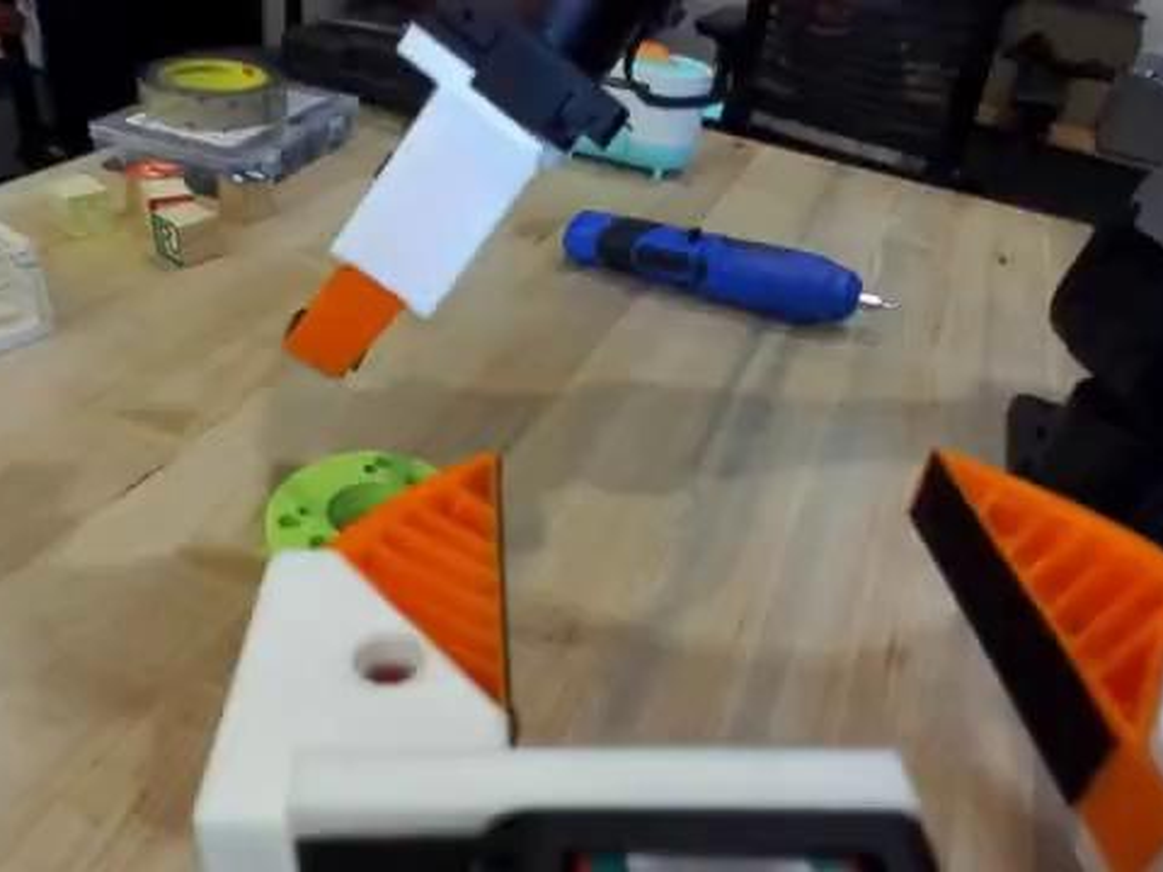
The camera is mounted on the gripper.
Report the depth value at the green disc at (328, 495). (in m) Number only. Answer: 0.387
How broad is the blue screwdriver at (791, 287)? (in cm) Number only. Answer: 4.3
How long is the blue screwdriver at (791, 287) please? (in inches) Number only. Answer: 9.4
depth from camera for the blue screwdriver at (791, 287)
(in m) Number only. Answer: 0.580
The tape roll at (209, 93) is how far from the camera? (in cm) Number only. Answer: 66.7
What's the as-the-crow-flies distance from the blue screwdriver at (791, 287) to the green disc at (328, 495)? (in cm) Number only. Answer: 35.2
